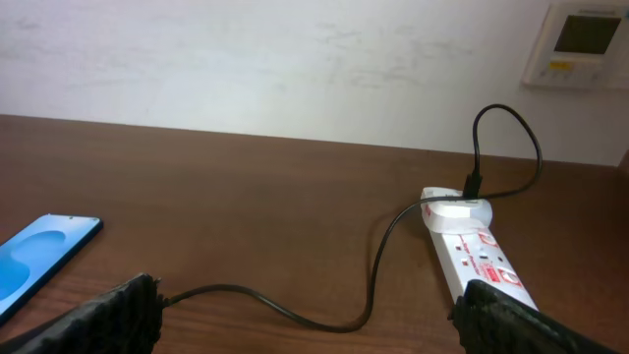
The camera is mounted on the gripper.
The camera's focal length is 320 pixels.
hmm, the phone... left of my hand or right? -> Left.
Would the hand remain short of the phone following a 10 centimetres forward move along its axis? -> Yes.
